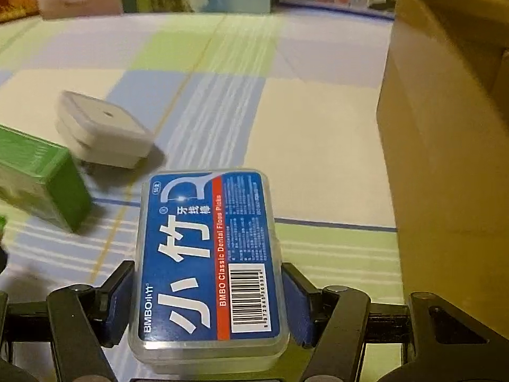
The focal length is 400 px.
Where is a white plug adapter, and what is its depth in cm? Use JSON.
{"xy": [105, 127], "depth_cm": 25.2}
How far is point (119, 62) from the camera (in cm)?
41.6
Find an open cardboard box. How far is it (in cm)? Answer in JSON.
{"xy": [489, 127], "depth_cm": 11.4}
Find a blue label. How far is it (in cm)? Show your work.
Location: (208, 260)
Endpoints: (142, 257), (271, 255)
Span in pixels = sqrt((271 - 142)**2 + (257 - 255)**2) = 129 px
Physical span ~ 4.3 cm
Depth = focal length * physical span / span in pixels = 400 * 4.3 / 129 = 13.3 cm
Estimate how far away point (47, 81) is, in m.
0.400
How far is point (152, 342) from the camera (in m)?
0.112
